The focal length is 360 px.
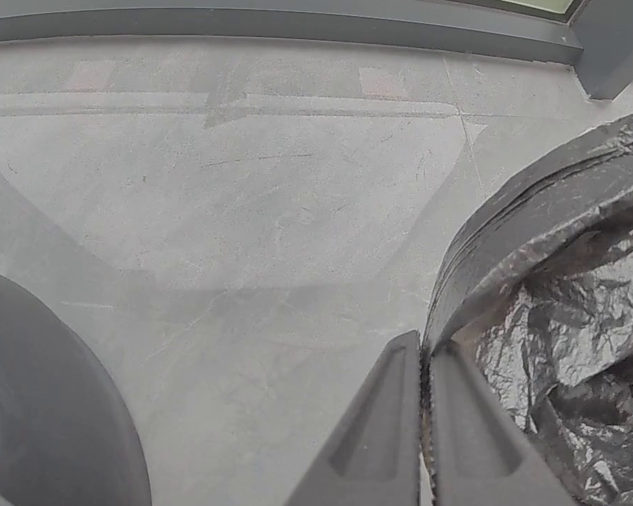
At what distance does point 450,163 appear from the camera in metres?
0.405

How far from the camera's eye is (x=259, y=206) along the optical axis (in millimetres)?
378

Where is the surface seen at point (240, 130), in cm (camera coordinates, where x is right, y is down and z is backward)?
(-9.0, -13.3, -40.3)

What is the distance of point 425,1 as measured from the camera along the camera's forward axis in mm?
431

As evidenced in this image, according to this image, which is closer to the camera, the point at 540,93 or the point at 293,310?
the point at 293,310

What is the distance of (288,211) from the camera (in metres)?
0.378

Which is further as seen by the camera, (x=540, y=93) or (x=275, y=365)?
(x=540, y=93)

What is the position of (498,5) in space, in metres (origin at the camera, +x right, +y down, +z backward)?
(0.279, -0.390, -0.438)

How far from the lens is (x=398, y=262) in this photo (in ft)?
1.203

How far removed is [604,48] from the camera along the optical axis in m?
0.388

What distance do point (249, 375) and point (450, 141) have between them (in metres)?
0.339

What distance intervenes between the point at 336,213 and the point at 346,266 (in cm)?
5.7

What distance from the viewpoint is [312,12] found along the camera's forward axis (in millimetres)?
408

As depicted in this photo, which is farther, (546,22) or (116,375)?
(546,22)

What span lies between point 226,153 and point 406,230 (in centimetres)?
21.1

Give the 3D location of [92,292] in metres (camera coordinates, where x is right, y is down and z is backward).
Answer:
(-0.213, 0.046, -0.345)

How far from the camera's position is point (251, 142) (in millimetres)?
399

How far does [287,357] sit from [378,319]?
0.292 feet

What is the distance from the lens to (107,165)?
383 mm

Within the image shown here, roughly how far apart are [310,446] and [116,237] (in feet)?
0.855

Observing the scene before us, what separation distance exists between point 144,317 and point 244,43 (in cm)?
35.0
